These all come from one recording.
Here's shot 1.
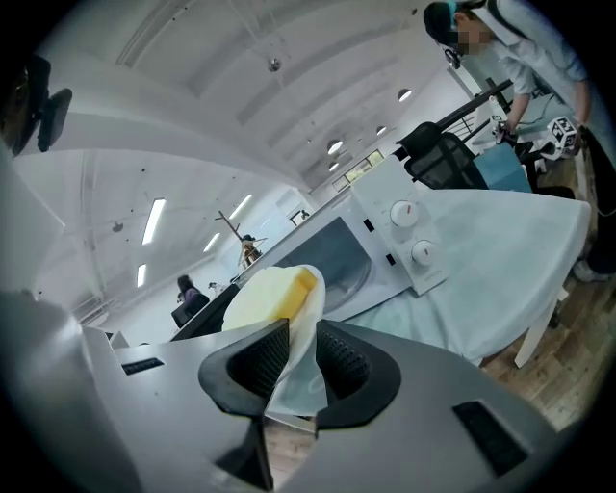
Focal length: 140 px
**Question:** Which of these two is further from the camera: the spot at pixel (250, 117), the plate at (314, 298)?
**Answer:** the spot at pixel (250, 117)

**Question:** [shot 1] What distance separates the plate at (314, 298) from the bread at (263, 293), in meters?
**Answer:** approx. 0.053m

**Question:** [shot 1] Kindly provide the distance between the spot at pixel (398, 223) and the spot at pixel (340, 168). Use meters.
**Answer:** approx. 6.327m

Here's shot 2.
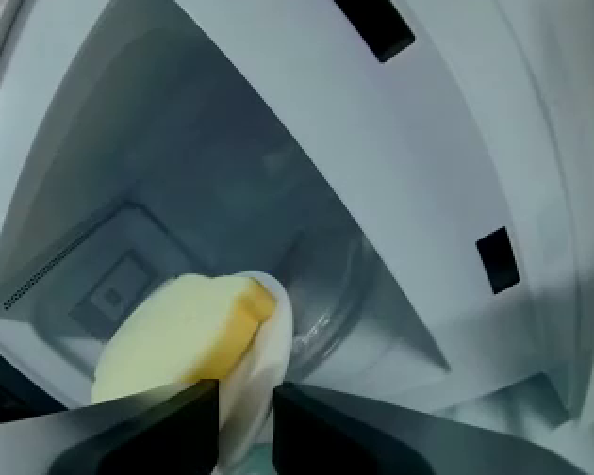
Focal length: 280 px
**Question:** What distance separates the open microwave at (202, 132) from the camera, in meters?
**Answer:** approx. 0.319m

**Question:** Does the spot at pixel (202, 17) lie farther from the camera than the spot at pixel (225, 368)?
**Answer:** nope

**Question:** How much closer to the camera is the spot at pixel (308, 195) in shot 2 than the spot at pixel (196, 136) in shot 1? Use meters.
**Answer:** 0.538m

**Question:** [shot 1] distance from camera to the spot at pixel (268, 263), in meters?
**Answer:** approx. 0.309m

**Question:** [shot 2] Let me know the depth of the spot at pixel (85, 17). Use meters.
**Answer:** approx. 0.052m

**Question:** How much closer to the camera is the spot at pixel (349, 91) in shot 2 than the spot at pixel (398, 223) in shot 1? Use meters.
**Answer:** 0.127m

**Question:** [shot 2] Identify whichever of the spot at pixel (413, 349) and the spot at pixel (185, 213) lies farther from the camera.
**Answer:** the spot at pixel (185, 213)

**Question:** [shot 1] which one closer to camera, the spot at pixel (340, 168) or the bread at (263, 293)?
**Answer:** the bread at (263, 293)

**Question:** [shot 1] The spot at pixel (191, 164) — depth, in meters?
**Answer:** approx. 2.303m

